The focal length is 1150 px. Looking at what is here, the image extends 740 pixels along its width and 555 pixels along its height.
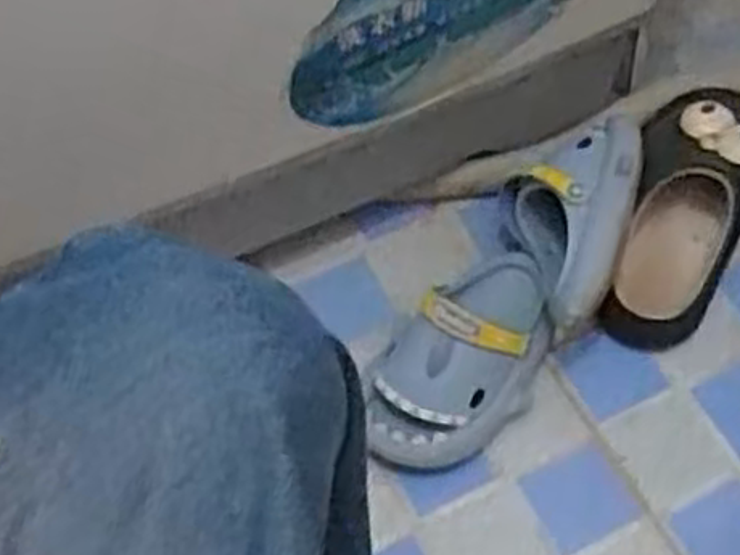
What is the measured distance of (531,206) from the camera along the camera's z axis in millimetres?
852

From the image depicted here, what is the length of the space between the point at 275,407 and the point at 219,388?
0.020 metres

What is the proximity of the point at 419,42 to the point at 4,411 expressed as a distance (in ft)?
1.403

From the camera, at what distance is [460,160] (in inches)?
35.07

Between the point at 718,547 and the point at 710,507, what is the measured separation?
0.031m

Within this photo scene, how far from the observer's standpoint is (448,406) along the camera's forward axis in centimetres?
79.7

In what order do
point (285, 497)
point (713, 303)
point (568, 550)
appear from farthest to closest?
point (713, 303)
point (568, 550)
point (285, 497)

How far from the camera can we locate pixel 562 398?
84.0 cm

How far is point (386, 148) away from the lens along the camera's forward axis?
2.721ft

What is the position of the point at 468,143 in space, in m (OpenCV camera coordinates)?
(0.077, -0.102, 0.878)

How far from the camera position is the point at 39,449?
1.290 feet

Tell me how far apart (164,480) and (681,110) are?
25.38 inches

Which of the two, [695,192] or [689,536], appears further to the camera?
[695,192]

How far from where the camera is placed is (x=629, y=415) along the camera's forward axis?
83.5 centimetres

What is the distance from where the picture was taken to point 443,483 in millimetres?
813

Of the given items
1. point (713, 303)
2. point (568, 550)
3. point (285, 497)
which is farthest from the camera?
point (713, 303)

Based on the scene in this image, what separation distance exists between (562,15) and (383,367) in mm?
276

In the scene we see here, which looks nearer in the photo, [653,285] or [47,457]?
[47,457]

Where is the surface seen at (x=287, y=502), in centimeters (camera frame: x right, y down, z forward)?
(-2.8, 7.7, 39.2)

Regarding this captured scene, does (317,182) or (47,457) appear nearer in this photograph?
(47,457)

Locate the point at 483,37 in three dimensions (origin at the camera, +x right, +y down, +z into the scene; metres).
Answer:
(0.077, -0.161, 0.777)

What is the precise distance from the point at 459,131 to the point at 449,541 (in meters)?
0.299

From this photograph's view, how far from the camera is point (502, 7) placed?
0.758 metres
